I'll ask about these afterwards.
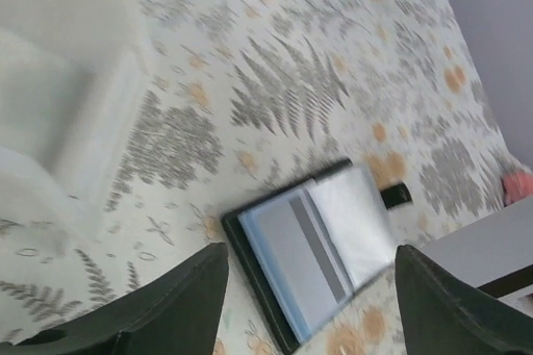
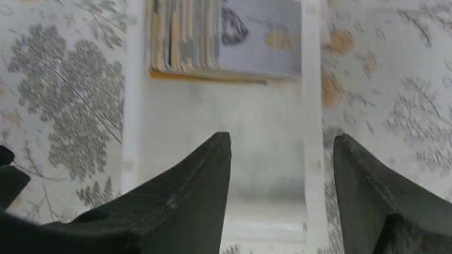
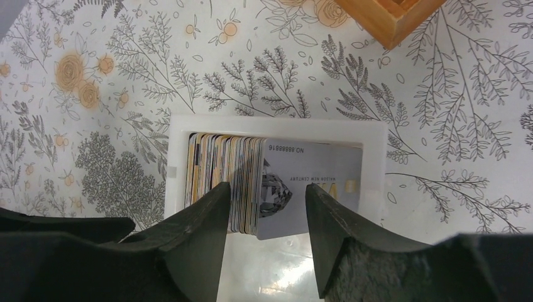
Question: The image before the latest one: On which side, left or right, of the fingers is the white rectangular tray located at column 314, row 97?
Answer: right

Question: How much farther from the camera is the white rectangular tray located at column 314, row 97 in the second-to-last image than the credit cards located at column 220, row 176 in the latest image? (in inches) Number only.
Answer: 3.1

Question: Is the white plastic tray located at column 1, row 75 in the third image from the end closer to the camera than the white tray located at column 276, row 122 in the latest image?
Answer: No.

